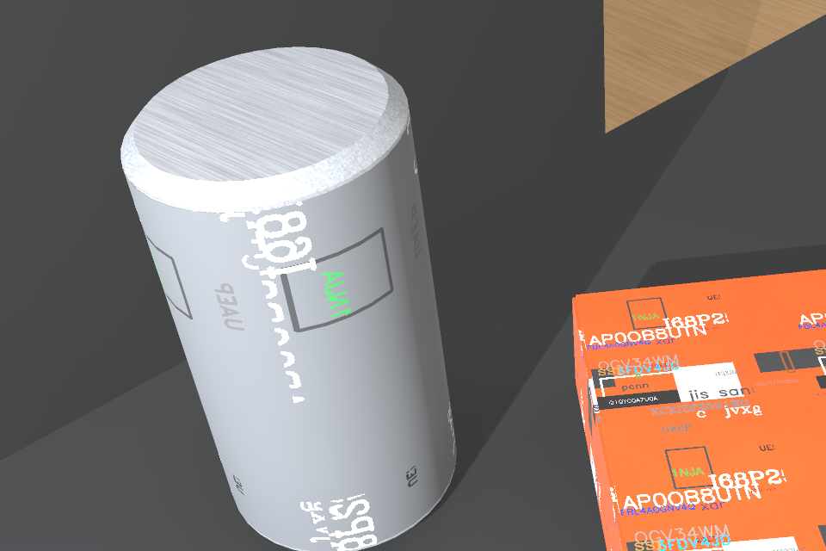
[INFO] camera proximity the can @ (301, 288) vs the spot at (824, 310): The can @ (301, 288)
[INFO] measured depth of the spot at (797, 548): 24.6cm
[INFO] range the can @ (301, 288) to the spot at (824, 310): 15.0cm
[INFO] distance camera to the spot at (665, 203): 40.9cm
[INFO] depth separation the spot at (660, 505) to the spot at (698, 179): 15.9cm
